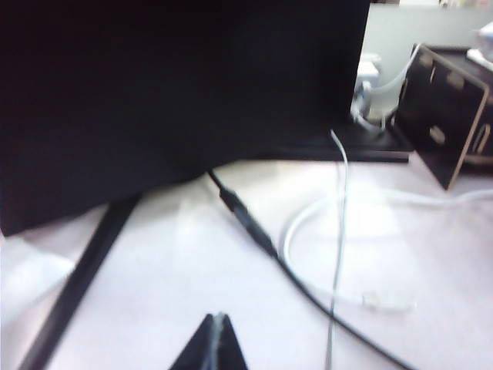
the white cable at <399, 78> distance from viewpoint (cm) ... 56.0
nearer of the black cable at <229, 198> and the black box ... black cable
